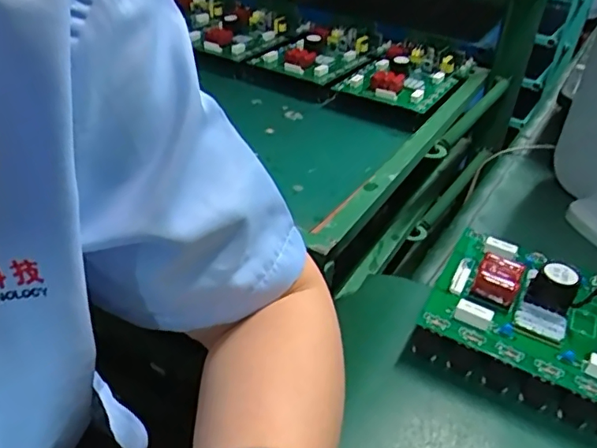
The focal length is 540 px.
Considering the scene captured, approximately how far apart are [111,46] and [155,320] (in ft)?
0.478

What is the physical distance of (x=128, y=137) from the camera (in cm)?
23.3

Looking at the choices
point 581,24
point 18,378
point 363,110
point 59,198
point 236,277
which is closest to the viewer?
point 59,198

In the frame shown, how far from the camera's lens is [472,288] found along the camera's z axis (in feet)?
1.191

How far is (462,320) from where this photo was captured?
0.341 meters

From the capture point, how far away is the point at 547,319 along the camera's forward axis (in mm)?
343

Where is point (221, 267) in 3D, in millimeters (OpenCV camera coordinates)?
(-39, 22, 278)

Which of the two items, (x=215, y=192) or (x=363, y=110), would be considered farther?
(x=363, y=110)

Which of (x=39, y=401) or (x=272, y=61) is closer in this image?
(x=39, y=401)

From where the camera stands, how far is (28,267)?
8.47 inches

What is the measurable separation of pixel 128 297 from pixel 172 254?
0.049 meters

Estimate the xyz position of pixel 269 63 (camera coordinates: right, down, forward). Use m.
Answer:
(-0.039, -0.215, 0.729)

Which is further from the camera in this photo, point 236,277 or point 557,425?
point 557,425

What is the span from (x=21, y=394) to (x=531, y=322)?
0.943 ft

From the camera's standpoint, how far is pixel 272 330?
285 mm

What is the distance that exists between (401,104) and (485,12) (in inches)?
13.59

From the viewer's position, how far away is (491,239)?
1.312ft

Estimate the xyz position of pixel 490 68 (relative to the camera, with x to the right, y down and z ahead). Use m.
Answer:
(0.275, -0.223, 0.781)

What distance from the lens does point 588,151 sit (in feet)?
1.711

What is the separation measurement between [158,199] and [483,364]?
0.221m

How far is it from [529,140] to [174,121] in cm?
51.1

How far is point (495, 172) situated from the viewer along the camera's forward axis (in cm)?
56.2

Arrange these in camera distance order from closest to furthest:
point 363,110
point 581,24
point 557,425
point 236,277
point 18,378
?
1. point 18,378
2. point 236,277
3. point 557,425
4. point 363,110
5. point 581,24
